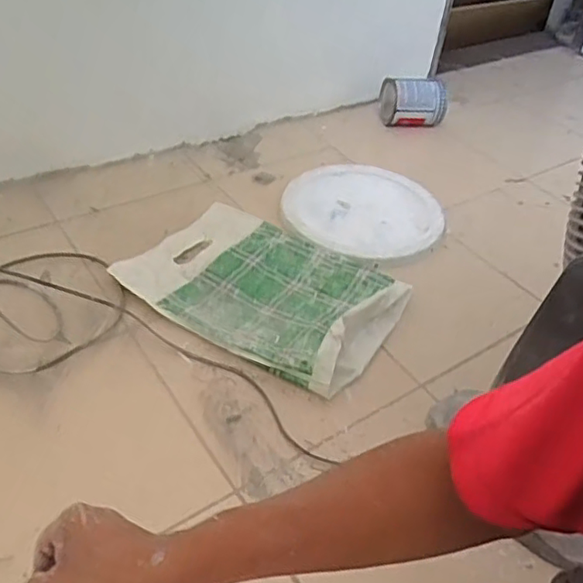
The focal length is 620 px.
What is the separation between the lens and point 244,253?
104.9 centimetres

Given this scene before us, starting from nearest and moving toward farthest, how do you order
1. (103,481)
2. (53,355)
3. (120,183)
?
1. (103,481)
2. (53,355)
3. (120,183)

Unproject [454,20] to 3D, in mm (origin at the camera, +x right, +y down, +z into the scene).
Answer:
(512, -854, 1916)

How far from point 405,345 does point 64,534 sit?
580 mm

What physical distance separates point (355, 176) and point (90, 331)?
0.635 meters

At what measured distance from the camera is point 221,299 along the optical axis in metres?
0.974

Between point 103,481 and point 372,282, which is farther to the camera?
point 372,282

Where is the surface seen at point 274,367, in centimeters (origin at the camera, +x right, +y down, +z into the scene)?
(-2.3, 10.4, 85.6)

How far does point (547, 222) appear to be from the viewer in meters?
1.223

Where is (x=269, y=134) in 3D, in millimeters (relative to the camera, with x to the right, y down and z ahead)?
(-49, -359, 1403)

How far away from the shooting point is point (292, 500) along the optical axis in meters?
0.436

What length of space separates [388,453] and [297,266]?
633 mm

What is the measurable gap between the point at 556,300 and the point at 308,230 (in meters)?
0.614

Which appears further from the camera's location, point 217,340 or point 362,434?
point 217,340

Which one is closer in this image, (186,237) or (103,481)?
(103,481)

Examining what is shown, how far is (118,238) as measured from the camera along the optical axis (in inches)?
43.14

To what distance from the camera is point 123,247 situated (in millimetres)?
1077

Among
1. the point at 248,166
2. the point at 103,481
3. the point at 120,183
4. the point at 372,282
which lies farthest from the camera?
the point at 248,166

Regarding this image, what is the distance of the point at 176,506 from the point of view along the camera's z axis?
0.709 meters

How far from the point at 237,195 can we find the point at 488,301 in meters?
0.531

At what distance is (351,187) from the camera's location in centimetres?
122.3

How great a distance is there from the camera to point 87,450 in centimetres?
74.1

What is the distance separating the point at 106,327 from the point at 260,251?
0.288 m
